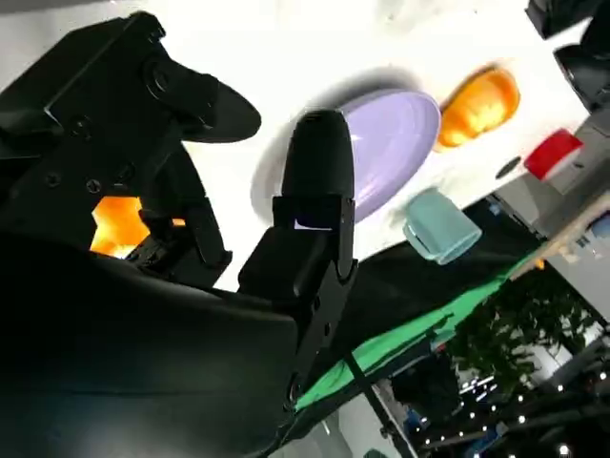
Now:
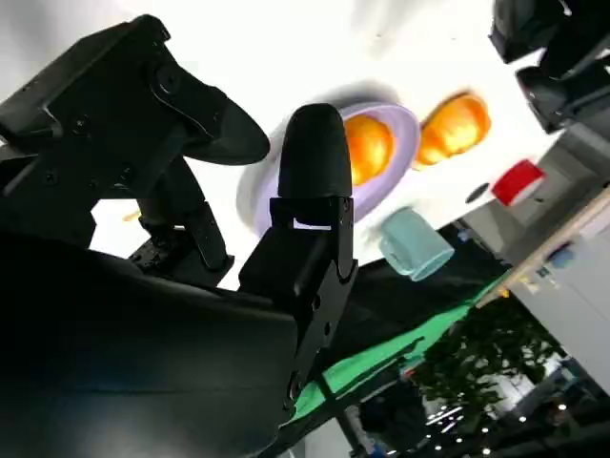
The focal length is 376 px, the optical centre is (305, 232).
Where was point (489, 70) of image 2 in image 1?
[518, 40]
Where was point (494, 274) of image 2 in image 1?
[528, 248]
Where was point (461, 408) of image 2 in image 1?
[495, 378]
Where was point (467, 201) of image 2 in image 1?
[497, 177]
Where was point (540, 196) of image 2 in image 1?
[580, 162]
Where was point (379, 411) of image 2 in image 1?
[411, 383]
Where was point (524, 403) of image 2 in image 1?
[562, 372]
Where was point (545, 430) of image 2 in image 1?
[584, 399]
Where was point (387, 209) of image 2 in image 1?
[410, 192]
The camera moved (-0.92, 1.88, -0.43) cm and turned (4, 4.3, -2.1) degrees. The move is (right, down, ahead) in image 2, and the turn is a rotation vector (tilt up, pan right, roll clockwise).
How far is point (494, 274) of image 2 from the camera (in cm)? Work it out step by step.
In image 1: (528, 248)
Lens distortion: small
With the camera's turn undone = (528, 248) rotated by (-4, -4.3, 2.1) degrees = (491, 281)
Parallax in y = 281 - 274 = 7 px, too small to triangulate
Depth: about 119.0 cm
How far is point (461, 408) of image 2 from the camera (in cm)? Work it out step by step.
In image 1: (495, 378)
Lens distortion: small
With the camera's turn undone = (495, 378) rotated by (-4, -4.3, 2.1) degrees = (460, 410)
Parallax in y = 410 - 408 = 2 px, too small to triangulate
Depth: about 433.7 cm
